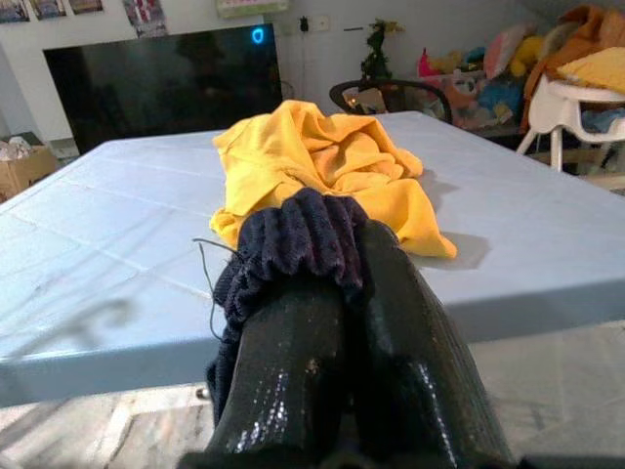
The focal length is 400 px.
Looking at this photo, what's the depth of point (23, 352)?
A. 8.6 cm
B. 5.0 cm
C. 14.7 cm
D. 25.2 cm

D.

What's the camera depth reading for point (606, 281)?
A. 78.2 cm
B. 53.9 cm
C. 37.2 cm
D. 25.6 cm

D.

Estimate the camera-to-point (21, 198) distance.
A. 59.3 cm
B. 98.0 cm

A.

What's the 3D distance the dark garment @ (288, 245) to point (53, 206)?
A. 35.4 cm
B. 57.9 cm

B.

